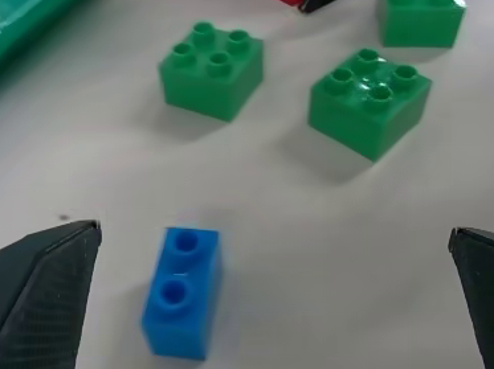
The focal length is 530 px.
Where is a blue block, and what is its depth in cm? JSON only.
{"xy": [180, 308], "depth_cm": 13.1}
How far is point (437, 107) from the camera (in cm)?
20.3
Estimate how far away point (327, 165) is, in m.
0.187
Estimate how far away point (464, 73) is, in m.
0.213
